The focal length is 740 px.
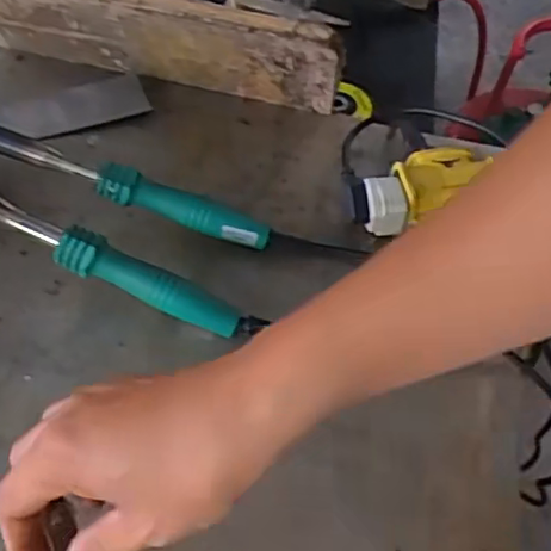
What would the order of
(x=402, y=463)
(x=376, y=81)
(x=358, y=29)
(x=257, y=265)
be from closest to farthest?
(x=402, y=463)
(x=257, y=265)
(x=358, y=29)
(x=376, y=81)

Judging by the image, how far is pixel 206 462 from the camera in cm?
30.6

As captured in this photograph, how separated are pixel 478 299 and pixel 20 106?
0.48 meters

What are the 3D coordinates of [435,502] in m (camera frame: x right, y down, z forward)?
(0.095, 0.134, 0.445)

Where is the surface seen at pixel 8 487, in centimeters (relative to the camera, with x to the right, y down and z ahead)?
(-11.7, 9.3, 33.4)

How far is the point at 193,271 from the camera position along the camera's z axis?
1.805ft

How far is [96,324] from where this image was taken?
1.641 ft

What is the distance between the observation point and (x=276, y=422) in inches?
11.97

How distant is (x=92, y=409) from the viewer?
323 millimetres

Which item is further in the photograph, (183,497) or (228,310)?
(228,310)

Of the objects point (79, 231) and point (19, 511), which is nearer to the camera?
point (19, 511)

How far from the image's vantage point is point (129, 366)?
0.49 metres

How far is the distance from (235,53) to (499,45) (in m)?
1.69

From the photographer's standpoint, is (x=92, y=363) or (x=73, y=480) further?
(x=92, y=363)

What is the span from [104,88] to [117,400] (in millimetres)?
397

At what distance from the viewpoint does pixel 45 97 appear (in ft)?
2.12

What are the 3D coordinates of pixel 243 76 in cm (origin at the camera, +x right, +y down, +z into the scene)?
(-2.7, -16.8, 61.8)

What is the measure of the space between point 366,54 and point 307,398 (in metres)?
0.92

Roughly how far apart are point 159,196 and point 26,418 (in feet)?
0.56

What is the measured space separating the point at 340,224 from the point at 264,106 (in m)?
0.15

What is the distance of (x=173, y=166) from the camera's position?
0.60 meters

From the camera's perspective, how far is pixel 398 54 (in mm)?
1137

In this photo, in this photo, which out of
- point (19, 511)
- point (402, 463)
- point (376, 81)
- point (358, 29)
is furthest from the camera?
point (376, 81)
